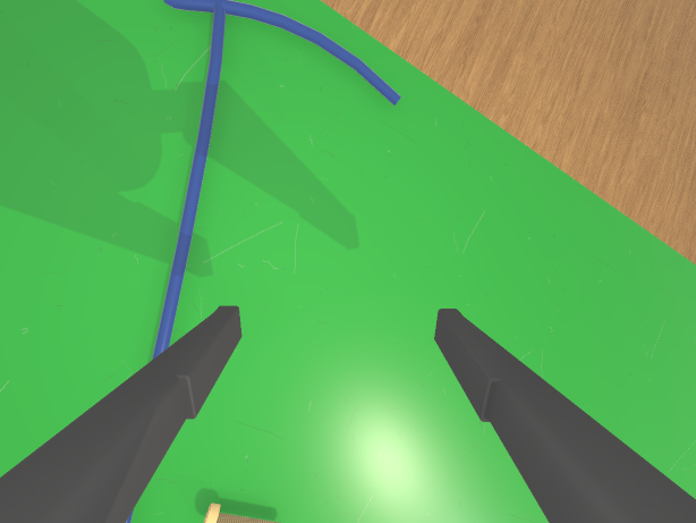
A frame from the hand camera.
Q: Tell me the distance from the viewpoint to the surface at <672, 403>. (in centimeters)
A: That's 23.7 centimeters.
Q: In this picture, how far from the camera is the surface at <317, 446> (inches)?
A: 6.2 inches or so.
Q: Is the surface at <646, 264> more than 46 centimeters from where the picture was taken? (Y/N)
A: N
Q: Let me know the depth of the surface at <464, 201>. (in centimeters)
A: I'd say 18.9 centimeters.
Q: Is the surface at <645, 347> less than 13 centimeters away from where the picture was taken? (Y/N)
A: N
